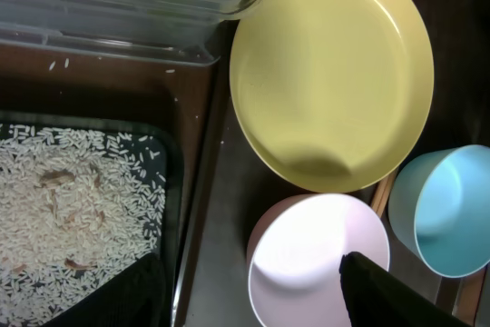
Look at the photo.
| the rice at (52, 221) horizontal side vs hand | left |
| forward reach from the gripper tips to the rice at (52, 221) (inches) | 3.7 |
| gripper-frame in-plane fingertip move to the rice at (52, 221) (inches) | left 5.4 and down 2.1 |
